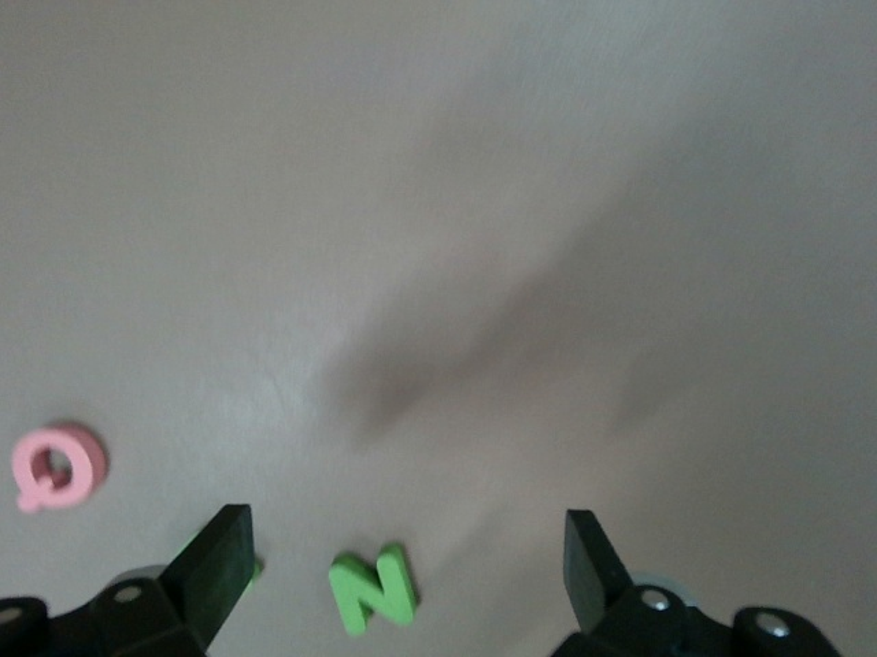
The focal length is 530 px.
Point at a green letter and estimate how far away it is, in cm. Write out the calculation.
Location: (374, 590)
Edge pixels: (335, 597), (413, 581)
Size in pixels = sqrt((413 - 335)^2 + (597 - 581)^2) = 80 px
Actual size ≈ 3.2 cm
Distance = focal length * actual size / size in pixels = 530 * 3.2 / 80 = 21.2 cm
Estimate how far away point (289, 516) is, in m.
0.217
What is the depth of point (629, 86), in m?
0.187
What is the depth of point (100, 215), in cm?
20.1
